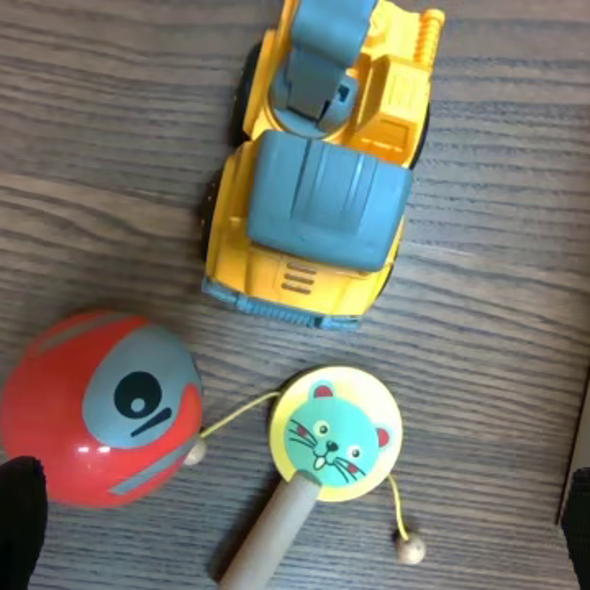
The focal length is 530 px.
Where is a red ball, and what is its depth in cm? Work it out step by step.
Position in the image: (100, 399)
Edge pixels: (36, 339), (171, 474)
Apparent span = sqrt((171 - 36)**2 + (474 - 339)**2) = 191 px
Actual span ~ 5.5 cm
Depth = focal length * actual span / apparent span = 530 * 5.5 / 191 = 15.3 cm
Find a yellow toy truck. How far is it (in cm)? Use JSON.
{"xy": [308, 194], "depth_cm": 13.4}
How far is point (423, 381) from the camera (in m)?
0.212
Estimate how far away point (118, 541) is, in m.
0.198
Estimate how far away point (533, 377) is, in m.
0.219
